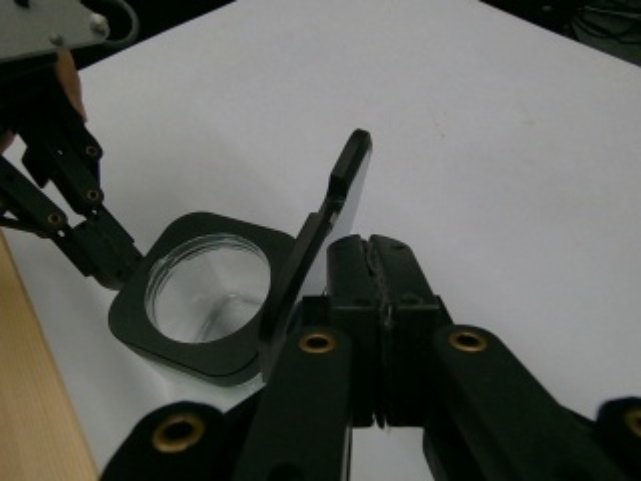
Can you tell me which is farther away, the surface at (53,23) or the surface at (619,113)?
The surface at (619,113) sits farther back.

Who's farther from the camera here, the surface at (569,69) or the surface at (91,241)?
I think the surface at (569,69).

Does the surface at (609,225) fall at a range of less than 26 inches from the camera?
yes

